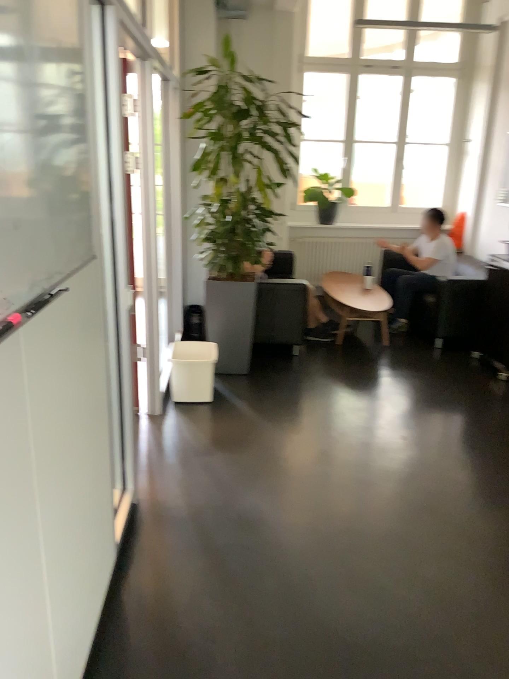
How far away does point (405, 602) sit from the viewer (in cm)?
214

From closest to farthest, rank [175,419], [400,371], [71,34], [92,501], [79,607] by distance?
[71,34]
[79,607]
[92,501]
[175,419]
[400,371]

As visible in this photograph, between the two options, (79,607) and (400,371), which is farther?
(400,371)

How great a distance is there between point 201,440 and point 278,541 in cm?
101

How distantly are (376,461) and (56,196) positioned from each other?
2.40 m

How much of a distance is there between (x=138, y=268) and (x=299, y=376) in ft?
5.53

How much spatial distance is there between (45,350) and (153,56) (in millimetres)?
2248

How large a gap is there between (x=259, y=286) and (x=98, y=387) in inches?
112

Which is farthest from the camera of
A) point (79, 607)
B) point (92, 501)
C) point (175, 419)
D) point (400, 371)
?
point (400, 371)

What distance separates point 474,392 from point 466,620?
2.39 metres

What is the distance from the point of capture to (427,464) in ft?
10.3

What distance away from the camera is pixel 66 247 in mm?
1411

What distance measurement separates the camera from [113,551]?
80.9 inches

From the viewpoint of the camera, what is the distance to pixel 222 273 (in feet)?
13.6

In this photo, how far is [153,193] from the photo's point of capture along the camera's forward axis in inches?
129

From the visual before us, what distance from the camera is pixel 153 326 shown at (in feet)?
11.6

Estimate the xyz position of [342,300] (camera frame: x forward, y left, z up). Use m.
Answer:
(4.82, -0.76, 0.28)

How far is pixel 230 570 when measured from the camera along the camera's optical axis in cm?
229

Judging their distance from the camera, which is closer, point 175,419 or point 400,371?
point 175,419

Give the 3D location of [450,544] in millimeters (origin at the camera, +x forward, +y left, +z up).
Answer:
(2492, -870, -934)

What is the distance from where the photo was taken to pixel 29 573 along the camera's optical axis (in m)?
1.22

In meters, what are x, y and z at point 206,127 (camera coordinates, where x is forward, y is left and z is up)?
(3.90, 0.32, 1.41)

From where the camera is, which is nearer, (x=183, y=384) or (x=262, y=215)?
(x=183, y=384)
